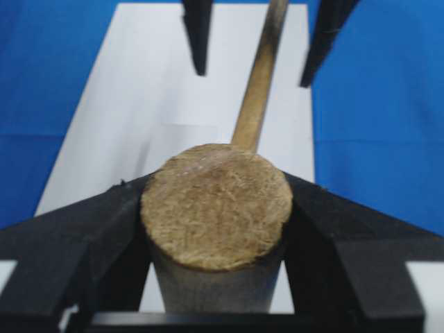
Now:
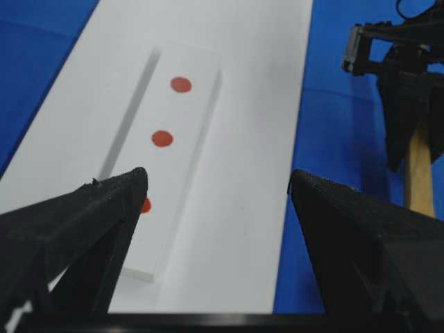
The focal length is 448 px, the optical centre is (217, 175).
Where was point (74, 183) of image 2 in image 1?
hidden
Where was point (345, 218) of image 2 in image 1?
on the gripper
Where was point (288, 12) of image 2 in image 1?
[284, 66]
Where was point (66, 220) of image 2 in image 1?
on the gripper
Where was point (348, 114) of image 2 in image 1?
[373, 164]
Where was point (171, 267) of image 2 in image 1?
out of view
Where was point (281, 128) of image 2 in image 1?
hidden
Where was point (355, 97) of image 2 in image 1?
[377, 143]
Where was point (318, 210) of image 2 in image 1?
on the gripper
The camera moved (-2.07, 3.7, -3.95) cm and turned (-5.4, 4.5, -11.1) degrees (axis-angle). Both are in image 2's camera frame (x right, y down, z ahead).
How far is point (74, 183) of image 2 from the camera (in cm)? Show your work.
Match in image 1: hidden, so can't triangulate
Depth ≈ 36.0 cm
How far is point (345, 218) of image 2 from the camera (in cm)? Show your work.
Match in image 1: it moves with the camera, so can't triangulate
Depth ≈ 11.3 cm
